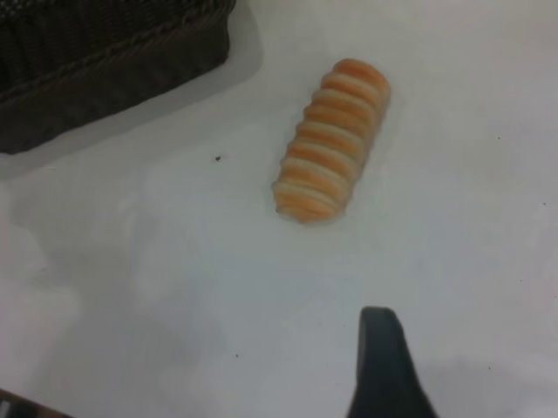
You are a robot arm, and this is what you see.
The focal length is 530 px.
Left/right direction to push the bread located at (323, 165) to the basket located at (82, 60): left.
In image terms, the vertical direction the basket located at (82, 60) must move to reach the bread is down.
